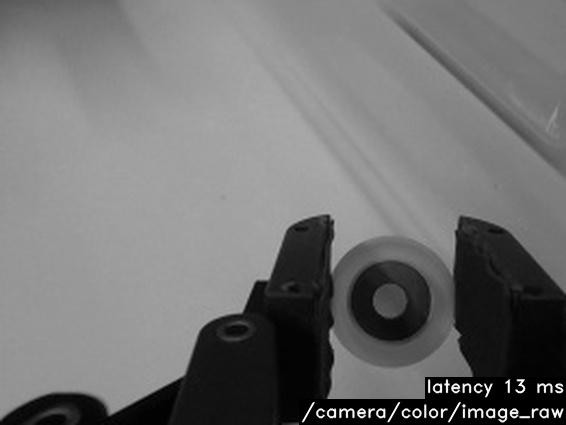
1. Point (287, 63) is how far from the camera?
Depth: 22.1 cm.
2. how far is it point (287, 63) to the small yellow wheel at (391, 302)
I'd say 16.1 cm.
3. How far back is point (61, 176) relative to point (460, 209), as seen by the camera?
That's about 6.1 cm.
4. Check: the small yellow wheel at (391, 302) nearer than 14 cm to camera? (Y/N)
Y
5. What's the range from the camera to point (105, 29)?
Estimated at 27.0 cm.
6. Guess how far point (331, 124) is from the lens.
19.7 cm, roughly.
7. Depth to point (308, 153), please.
That's 19.3 cm.
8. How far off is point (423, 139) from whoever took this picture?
Around 18.1 cm.
